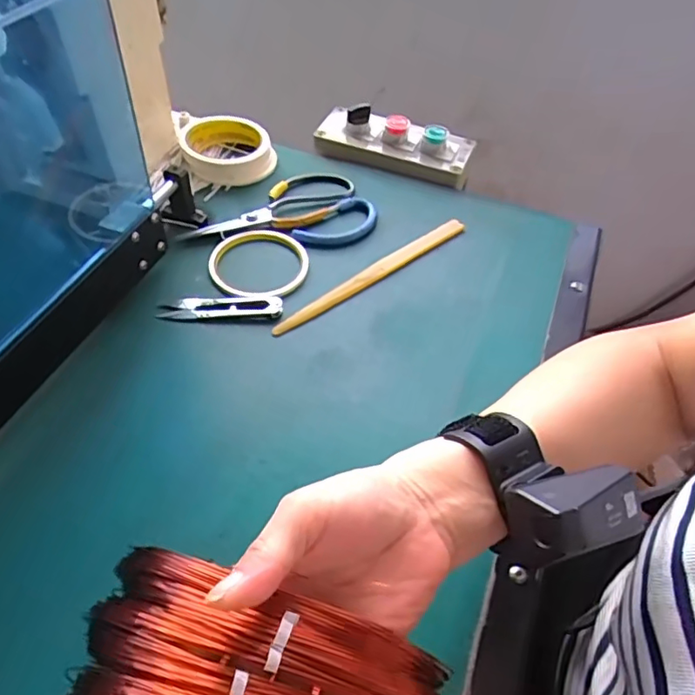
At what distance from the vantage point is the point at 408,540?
0.25 meters

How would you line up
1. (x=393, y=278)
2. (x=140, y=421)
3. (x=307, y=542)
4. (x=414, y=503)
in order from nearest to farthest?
1. (x=307, y=542)
2. (x=414, y=503)
3. (x=140, y=421)
4. (x=393, y=278)

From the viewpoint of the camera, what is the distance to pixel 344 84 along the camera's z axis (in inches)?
47.10

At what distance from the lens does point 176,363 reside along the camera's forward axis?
1.473ft

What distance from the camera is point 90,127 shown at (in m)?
0.52

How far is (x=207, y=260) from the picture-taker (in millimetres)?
517

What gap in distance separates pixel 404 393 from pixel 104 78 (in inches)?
14.52

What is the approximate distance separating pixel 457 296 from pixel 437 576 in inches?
12.66

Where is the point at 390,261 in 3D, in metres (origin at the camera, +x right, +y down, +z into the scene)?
(0.041, -0.082, 0.538)

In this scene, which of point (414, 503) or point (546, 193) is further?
point (546, 193)

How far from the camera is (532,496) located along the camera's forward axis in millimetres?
237

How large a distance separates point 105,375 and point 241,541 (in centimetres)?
17.6

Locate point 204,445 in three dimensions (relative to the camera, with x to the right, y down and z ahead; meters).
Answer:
(-0.104, 0.071, 0.411)

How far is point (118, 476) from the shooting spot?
1.293 ft

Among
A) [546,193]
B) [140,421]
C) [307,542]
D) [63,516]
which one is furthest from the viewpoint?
[546,193]

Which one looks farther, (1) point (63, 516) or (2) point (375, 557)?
(1) point (63, 516)

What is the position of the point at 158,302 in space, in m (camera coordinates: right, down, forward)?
(-0.163, -0.039, 0.489)

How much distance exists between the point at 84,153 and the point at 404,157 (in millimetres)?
332

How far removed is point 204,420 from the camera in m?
0.42

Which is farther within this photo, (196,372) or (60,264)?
(60,264)

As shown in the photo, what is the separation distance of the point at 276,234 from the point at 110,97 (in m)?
0.18

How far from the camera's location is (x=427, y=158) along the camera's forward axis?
0.63m

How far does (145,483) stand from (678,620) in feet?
1.05
